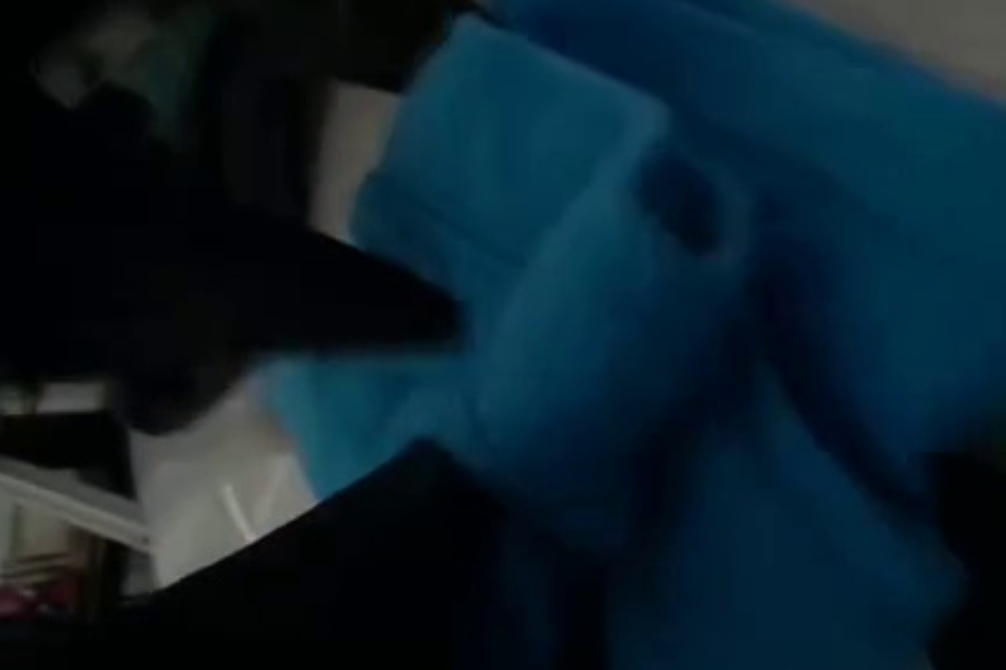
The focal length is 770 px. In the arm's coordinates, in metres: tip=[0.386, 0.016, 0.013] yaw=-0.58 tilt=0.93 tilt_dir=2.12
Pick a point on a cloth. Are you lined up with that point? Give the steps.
Cloth: at (801, 266)
Going straight down, the gripper lands at: (680, 443)
Error right in the image: about 0.012 m
Error up in the image: about 0.026 m
Image right, in the arm's axes = (cos(yaw), sin(yaw)) = (cos(-0.58), sin(-0.58)) = (0.836, -0.548)
Image up, in the arm's axes = (-sin(yaw), cos(yaw)) = (0.548, 0.836)
Move = error right * image right + error up * image up = 0.012 * (0.836, -0.548) + 0.026 * (0.548, 0.836) = (0.024, 0.015) m
Goal = tip + move = (0.386, 0.016) + (0.024, 0.015) = (0.410, 0.031) m
Distance to move = sqrt(0.024^2 + 0.015^2) = 0.028 m
Lined up (within 0.02 m)? 0.028 >= 0.02, so no
